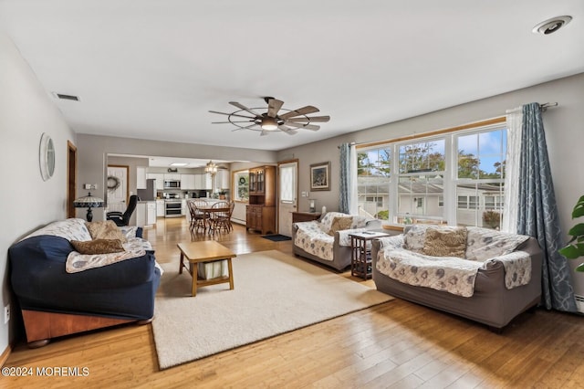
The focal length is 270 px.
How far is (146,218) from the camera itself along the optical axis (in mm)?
9484

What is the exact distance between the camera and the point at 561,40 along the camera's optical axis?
2.25 meters

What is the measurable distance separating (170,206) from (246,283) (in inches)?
396

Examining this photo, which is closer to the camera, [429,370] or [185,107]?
[429,370]

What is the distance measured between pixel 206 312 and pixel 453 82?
12.2ft

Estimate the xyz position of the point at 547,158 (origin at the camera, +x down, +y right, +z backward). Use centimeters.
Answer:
(-40, 285, -303)

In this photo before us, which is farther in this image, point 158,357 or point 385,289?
point 385,289

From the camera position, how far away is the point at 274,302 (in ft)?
10.2

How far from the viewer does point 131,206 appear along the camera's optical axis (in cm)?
601

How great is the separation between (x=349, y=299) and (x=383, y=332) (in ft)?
2.45

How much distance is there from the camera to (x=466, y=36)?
7.14 feet

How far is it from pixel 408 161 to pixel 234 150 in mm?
4422

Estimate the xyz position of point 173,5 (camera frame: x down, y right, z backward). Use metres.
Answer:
(-1.24, -0.78, -1.79)

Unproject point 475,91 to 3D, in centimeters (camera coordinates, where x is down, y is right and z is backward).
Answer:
(-127, 228, -337)

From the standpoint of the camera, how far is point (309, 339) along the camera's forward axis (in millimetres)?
2371

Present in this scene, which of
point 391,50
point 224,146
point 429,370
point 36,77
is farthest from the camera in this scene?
point 224,146

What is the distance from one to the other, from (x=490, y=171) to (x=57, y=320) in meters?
5.10

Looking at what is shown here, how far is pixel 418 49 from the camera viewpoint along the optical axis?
7.79 ft

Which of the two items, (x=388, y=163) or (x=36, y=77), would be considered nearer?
(x=36, y=77)

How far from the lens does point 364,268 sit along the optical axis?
4.00 meters

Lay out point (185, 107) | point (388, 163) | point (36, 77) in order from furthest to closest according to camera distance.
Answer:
point (388, 163), point (185, 107), point (36, 77)

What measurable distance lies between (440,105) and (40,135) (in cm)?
501

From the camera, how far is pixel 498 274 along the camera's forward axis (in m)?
2.45
